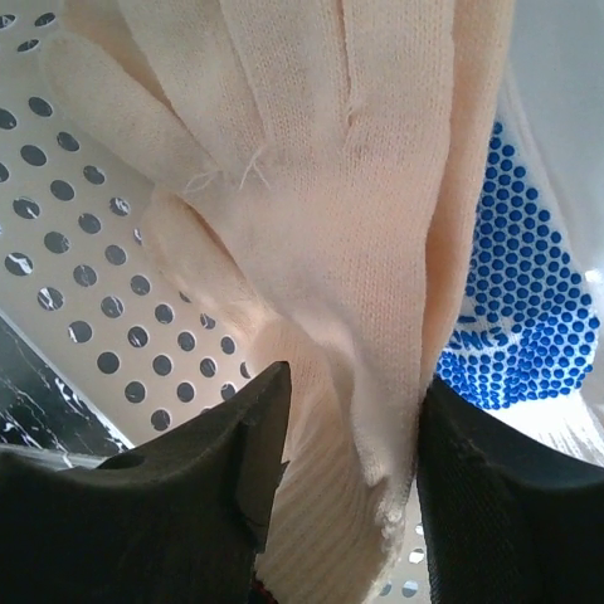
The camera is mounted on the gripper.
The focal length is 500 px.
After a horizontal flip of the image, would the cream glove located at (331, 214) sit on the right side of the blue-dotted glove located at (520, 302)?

Yes.

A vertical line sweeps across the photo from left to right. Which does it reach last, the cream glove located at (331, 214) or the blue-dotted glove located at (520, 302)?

The blue-dotted glove.

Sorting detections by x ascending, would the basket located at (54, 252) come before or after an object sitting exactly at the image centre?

Before.

